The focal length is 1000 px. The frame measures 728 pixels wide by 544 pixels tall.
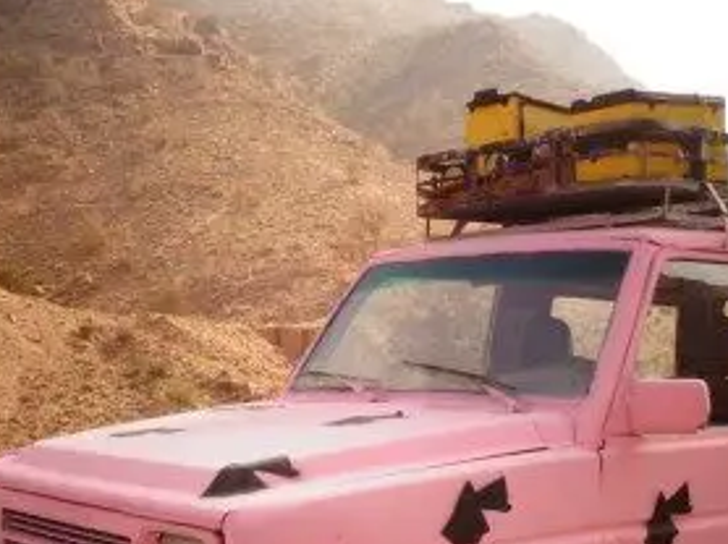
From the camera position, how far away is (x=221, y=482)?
2.55m

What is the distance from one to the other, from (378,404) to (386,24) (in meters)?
82.1

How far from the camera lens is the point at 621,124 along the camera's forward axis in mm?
3901

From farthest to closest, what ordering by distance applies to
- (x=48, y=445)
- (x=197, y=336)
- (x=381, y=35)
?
(x=381, y=35) > (x=197, y=336) > (x=48, y=445)

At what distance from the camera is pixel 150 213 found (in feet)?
87.6

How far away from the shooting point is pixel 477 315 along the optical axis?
3834 mm

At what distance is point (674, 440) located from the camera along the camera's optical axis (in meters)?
3.34

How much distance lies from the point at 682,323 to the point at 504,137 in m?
1.48

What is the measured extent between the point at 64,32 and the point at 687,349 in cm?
3646

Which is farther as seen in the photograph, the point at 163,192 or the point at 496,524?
the point at 163,192

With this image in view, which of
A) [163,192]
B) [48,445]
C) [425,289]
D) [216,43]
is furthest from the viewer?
[216,43]

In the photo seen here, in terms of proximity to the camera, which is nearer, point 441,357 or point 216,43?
point 441,357

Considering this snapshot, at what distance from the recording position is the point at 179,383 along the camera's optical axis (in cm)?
1447

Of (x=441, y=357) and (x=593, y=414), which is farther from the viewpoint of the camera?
(x=441, y=357)

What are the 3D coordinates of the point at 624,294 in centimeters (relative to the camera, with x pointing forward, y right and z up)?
(340, 89, -8)

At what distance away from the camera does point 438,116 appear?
185 feet

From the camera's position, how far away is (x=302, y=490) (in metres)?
2.54

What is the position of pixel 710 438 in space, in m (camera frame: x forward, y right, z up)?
(3.48, 1.23, -0.59)

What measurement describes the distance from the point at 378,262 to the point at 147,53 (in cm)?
3404

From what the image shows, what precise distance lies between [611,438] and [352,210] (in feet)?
79.1

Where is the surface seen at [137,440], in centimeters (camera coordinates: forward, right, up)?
(327, -75, -56)

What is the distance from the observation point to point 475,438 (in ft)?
9.68

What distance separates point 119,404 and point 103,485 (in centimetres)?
1146
